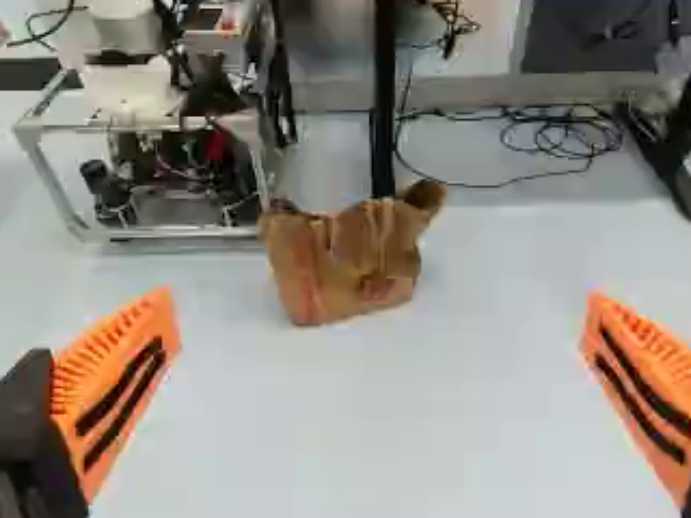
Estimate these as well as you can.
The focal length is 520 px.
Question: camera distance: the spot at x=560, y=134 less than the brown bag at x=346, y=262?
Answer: no

